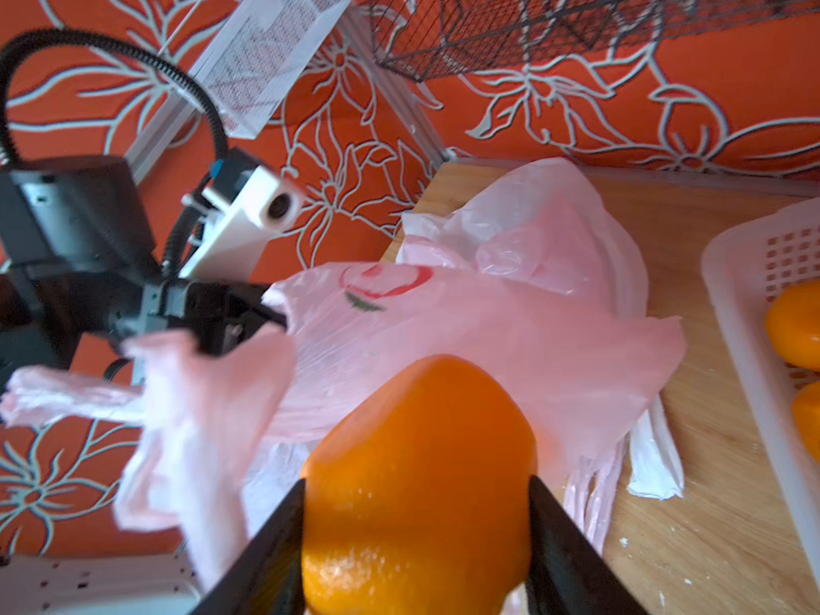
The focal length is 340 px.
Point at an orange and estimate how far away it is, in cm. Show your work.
Location: (417, 472)
Endpoints: (306, 485), (527, 485)
Span in the image = 527 - 306 = 221 px
Physical span: about 5.3 cm
Distance = focal length * physical span / span in the image = 340 * 5.3 / 221 = 8.2 cm
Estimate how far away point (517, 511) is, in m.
0.08
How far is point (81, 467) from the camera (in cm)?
58.9
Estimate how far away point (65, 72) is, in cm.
44.6
